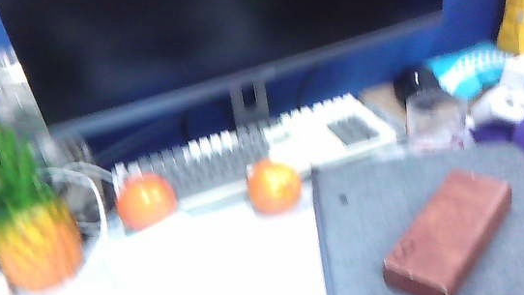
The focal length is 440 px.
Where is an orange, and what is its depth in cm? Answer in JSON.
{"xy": [274, 184], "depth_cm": 57.9}
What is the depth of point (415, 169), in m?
0.58
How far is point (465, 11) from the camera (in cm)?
84.5
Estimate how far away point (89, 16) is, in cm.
52.7
